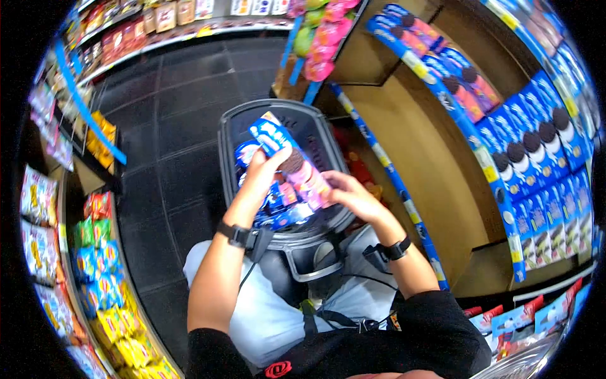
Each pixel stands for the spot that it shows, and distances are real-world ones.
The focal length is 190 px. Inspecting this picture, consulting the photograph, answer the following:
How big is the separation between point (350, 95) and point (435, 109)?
0.372 m

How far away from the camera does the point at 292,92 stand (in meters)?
0.914

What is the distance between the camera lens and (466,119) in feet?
1.060

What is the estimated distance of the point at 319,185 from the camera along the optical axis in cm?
37.4

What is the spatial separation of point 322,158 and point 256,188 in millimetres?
408

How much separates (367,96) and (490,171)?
59.4 centimetres

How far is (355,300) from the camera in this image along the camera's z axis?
0.439 metres

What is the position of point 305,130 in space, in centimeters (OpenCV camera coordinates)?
(-2.8, -19.6, 71.8)

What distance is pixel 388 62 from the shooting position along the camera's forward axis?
0.736m

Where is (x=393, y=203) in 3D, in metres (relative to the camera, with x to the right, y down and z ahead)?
(0.442, 0.120, 0.998)

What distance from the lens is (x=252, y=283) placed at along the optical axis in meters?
0.365

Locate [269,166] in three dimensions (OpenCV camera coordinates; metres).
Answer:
(-0.076, -0.027, 0.335)

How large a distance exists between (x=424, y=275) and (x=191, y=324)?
1.547ft

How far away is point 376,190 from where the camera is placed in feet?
2.533

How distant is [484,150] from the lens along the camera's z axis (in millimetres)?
304

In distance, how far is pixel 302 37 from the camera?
23.73 inches

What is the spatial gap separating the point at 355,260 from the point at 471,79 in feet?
1.957
